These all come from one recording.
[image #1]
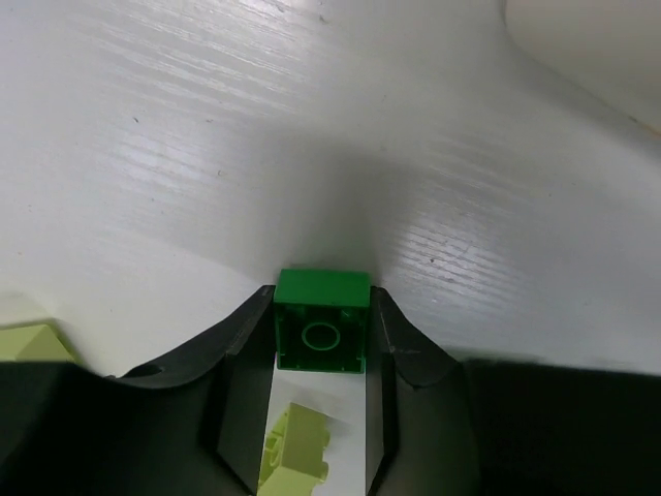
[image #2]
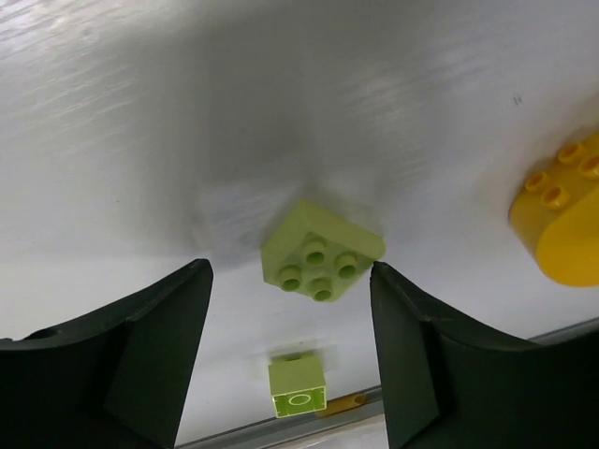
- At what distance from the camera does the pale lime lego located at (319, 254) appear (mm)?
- ~141mm
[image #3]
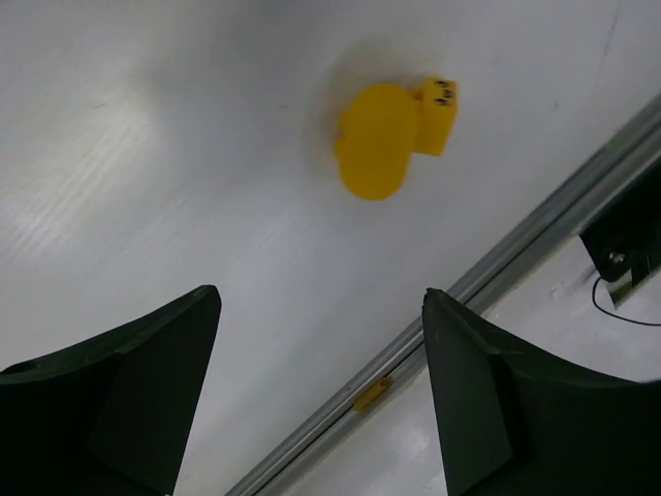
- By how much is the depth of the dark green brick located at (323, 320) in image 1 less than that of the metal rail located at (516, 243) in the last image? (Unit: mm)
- 192mm
